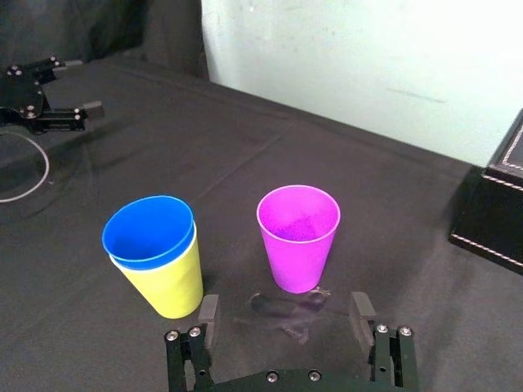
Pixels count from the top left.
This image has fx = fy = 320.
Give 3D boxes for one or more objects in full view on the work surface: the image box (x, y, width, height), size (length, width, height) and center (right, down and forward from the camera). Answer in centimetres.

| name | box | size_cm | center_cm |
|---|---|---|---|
| yellow plastic cup | [110, 225, 93, 93] | [5.7, 1.9, 8.1] | [-6.8, 7.4, 24.9] |
| pink plastic cup | [257, 185, 84, 108] | [6.3, 6.2, 8.3] | [3.0, 4.2, 27.5] |

